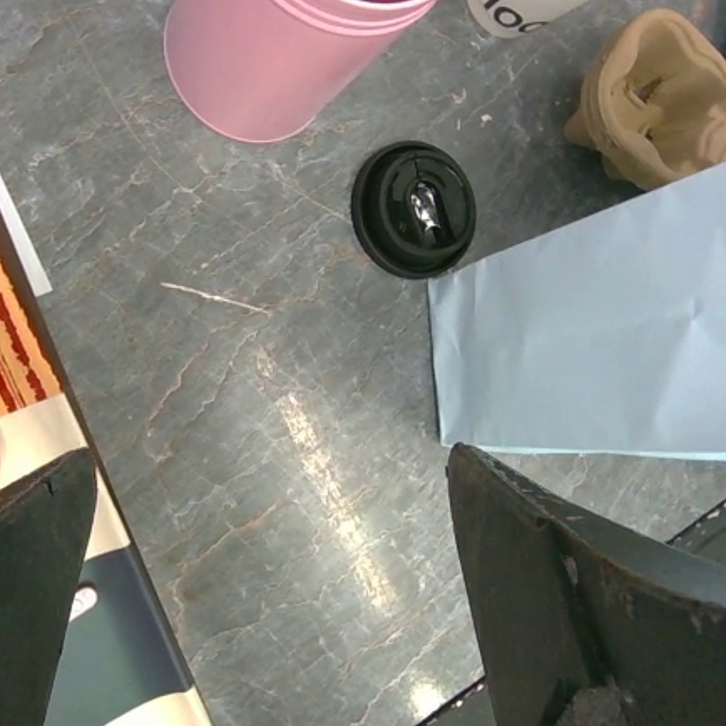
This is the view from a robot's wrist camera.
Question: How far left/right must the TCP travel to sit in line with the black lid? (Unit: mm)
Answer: right by 89

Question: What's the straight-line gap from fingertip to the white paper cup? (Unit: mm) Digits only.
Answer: 405

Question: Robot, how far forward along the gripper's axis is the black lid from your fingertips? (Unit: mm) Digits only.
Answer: 269

